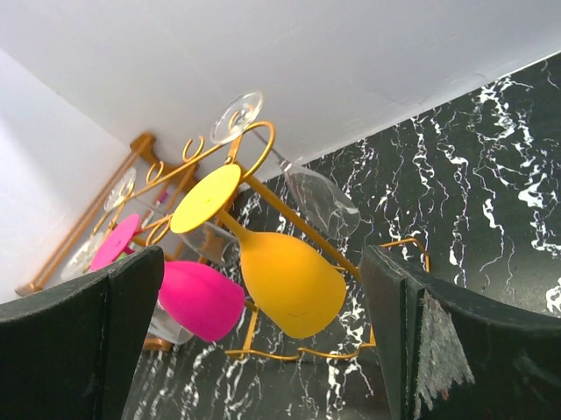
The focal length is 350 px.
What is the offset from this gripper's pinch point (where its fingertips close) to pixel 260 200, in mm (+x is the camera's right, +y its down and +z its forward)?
(-46, -50, 774)

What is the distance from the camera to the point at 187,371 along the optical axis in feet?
2.287

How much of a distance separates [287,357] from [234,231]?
33.7cm

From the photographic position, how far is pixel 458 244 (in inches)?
19.18

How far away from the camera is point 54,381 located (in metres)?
0.075

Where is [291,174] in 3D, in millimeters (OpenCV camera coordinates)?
(12, -44, 394)

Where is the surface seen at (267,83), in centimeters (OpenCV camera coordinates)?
(-3.0, -29.1, 77.2)

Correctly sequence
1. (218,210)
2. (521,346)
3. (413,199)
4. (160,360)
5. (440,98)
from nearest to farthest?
(521,346) < (218,210) < (413,199) < (440,98) < (160,360)

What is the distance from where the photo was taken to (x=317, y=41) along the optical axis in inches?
26.72

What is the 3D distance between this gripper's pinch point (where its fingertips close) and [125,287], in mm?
58

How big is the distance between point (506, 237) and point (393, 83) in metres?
0.400

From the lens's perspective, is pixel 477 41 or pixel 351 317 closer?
pixel 351 317

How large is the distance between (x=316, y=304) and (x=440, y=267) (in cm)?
25.4

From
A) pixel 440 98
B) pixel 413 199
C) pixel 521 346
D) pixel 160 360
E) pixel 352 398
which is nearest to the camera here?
pixel 521 346

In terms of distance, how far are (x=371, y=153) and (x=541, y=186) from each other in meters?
0.334

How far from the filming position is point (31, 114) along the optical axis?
841mm

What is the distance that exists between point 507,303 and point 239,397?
0.428 m

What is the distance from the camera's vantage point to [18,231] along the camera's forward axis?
2.509 ft

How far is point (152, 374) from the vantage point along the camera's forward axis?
0.768m

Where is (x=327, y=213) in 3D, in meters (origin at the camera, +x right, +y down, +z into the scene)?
(0.057, 0.000, 0.427)

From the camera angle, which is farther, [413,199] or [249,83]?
[249,83]

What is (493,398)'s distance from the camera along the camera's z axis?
0.067 m

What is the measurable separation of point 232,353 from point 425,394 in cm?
54.8

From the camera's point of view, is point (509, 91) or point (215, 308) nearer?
point (215, 308)

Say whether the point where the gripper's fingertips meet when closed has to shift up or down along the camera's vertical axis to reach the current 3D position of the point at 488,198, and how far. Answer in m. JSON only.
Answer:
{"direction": "up", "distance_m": 0.039}

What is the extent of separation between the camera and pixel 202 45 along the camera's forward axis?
735mm

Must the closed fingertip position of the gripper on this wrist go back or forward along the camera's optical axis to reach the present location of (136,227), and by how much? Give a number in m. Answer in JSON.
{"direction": "forward", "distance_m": 0.206}
